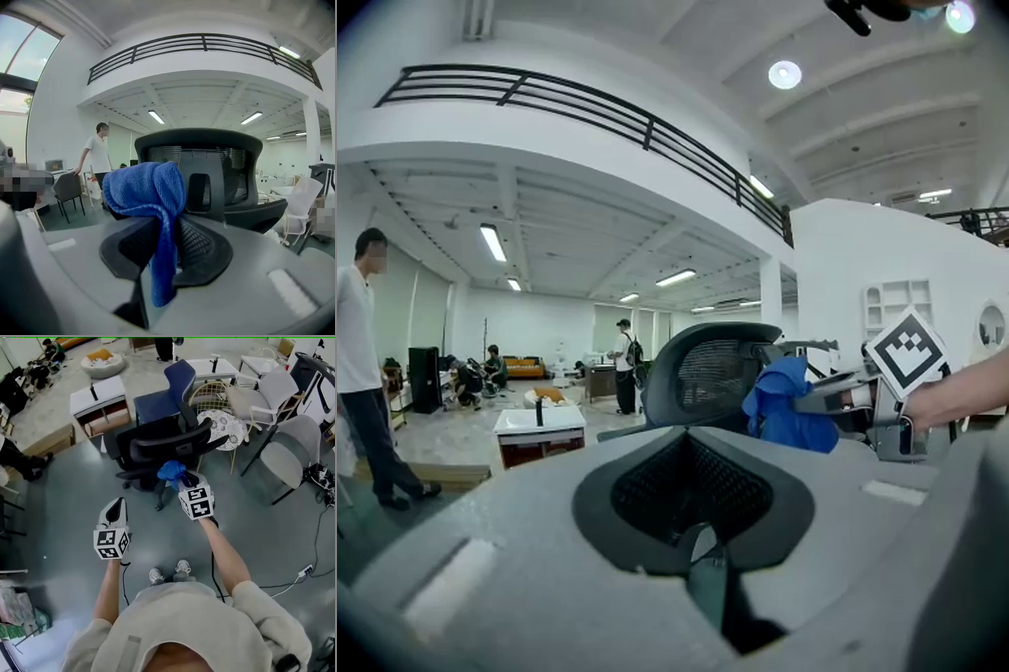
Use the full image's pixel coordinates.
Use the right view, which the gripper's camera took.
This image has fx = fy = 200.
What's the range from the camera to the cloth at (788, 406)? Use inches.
About 9.5 inches.
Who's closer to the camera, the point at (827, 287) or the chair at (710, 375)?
The chair at (710, 375).
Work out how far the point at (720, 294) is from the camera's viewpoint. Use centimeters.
About 576.0 centimeters.
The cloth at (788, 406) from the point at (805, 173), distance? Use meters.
About 7.204 meters.
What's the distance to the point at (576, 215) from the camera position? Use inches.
About 85.9 inches.
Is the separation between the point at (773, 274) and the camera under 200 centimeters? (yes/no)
No.
